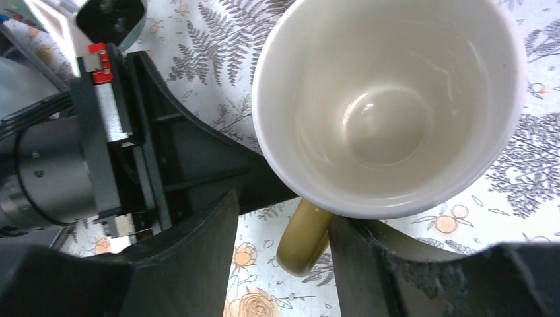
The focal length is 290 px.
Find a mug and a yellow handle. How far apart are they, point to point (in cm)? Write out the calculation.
Mug: at (389, 85), depth ≈ 13.1 cm
Yellow handle: at (304, 241), depth ≈ 11.5 cm
Gap across the image ≈ 7.9 cm
Depth gap = 13.1 - 11.5 = 1.6 cm
Distance = √(gap across the image² + depth gap²) = √(7.9² + 1.6²) = 8.1 cm
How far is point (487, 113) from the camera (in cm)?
8.5
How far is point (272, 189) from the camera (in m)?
0.167
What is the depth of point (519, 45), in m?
0.076
